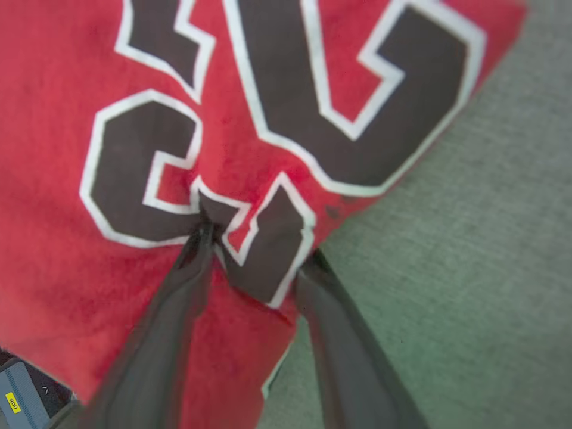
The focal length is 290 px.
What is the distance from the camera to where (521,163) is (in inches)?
2.79

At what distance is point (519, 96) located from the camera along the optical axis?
68mm

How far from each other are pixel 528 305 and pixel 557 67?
0.054 m

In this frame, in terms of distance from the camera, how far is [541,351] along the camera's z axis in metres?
0.079

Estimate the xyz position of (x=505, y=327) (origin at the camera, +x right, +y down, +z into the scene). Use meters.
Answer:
(0.056, 0.029, 0.081)

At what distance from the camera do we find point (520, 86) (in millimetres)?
68

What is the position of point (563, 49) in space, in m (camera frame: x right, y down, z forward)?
(0.056, -0.033, 0.062)

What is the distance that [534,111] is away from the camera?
68 millimetres

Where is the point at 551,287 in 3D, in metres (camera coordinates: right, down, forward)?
(0.062, 0.017, 0.074)

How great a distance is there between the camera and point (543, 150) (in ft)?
0.226

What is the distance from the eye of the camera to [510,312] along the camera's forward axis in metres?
0.079

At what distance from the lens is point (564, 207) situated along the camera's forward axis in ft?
0.229

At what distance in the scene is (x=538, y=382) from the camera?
0.082 metres
